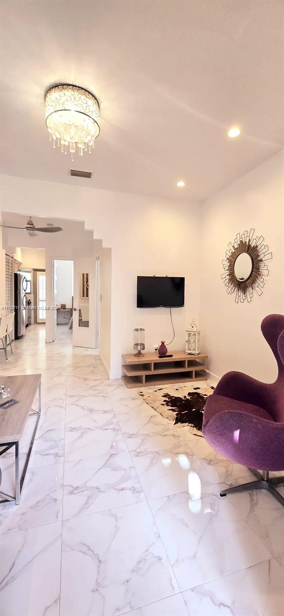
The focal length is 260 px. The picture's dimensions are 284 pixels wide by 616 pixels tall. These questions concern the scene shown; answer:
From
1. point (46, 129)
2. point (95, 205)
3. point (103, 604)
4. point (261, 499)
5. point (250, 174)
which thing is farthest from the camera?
point (95, 205)

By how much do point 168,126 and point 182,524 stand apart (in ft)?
9.53

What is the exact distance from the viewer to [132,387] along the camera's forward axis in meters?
3.53

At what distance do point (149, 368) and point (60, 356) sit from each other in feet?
7.07

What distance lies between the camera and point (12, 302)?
6.18 m

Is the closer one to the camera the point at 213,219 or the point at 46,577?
the point at 46,577

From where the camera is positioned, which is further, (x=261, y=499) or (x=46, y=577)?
(x=261, y=499)

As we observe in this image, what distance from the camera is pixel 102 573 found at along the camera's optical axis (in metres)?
1.20

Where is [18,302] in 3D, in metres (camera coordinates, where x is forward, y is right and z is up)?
(6.52, -3.13, 0.15)

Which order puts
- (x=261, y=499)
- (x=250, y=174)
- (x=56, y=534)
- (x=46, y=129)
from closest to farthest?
(x=56, y=534)
(x=261, y=499)
(x=46, y=129)
(x=250, y=174)

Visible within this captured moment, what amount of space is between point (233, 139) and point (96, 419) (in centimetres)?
305

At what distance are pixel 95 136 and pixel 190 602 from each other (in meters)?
2.82

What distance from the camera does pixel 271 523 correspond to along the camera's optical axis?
1.48 metres

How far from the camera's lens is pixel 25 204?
11.0 ft

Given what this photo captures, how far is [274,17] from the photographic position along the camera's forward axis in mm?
1377

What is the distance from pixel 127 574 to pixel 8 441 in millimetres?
896

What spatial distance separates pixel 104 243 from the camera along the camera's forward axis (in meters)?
3.73

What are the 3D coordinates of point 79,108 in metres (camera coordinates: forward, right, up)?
(1.86, -0.45, 1.44)

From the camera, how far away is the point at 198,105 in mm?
1998

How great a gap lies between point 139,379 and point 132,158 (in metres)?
2.87

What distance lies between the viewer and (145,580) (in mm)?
1179

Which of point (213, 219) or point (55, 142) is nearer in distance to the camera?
point (55, 142)

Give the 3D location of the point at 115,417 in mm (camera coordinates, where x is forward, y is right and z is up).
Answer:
(2697, -282, -1146)
